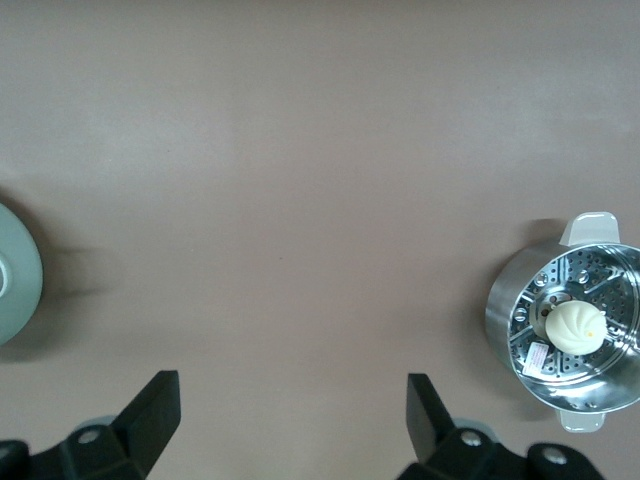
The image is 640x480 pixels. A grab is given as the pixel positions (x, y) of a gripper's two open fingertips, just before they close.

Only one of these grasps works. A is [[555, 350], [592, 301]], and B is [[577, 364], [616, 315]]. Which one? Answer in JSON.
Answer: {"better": "A", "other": "slips"}

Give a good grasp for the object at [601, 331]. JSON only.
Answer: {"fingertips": [[554, 350], [590, 299]]}

